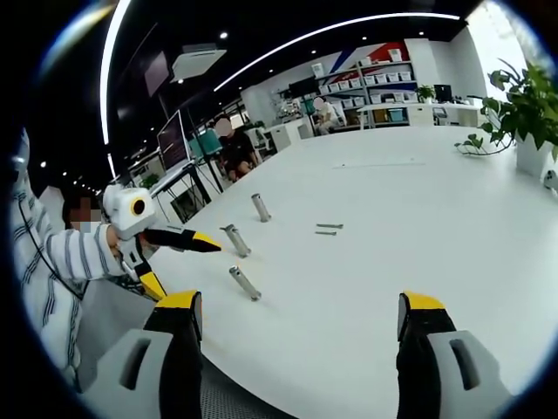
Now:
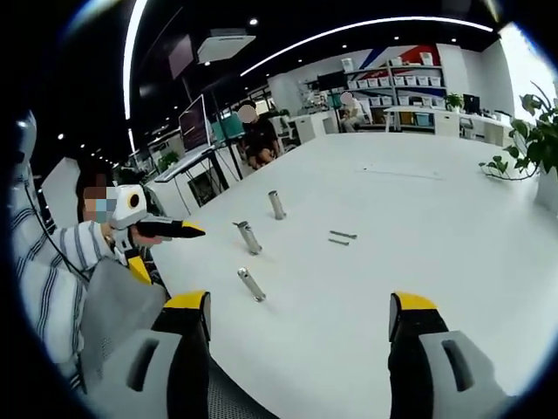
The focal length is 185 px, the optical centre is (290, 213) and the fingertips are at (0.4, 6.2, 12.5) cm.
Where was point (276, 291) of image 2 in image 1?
[271, 290]
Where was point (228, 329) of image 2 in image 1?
[224, 330]
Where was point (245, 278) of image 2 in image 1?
[237, 275]
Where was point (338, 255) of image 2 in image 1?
[326, 246]
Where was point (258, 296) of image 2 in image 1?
[253, 295]
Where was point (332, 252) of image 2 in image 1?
[319, 244]
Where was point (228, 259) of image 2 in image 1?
[219, 263]
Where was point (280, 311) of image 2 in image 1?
[275, 308]
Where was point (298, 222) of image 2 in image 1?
[284, 221]
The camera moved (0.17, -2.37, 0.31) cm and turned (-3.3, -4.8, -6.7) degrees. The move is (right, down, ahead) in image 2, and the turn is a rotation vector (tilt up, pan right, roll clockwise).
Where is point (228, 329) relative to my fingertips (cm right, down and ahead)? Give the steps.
In image 1: (224, 330)
Lens distortion: too large to triangulate
Estimated depth ≈ 20.9 cm
Right of the camera ≈ -8.6 cm
Down from the camera ≈ 16.2 cm
From the fingertips = (right, down, depth) − fingertips = (-8.6, 16.2, 20.9) − (0.4, 6.2, 12.5) = (-9.0, 10.0, 8.4) cm
Between the fingers? no
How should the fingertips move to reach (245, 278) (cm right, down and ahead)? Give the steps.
In image 1: (237, 275)
Lens distortion: small
Without the rotation = (237, 275) rotated by (3.3, 4.8, 6.7) degrees = (248, 257)
Shift in y = 257 − 278 = -21 px
Pixels from centre = 257 − 213 = 44 px
Depth = (focal length × move down − pixels from centre × move ahead) ÷ shift = (185 × (-2.37) − 44 × 0.31) ÷ (-21) = (-438.45 − 13.64) ÷ (-21) = -452.09 ÷ (-21) = 21.5 cm
Right of the camera ≈ -5.7 cm
Down from the camera ≈ 8.1 cm
From the fingertips = (right, down, depth) − fingertips = (-5.7, 8.1, 21.5) − (0.4, 6.2, 12.5) = (-6.1, 1.9, 9.0) cm
Between the fingers? no
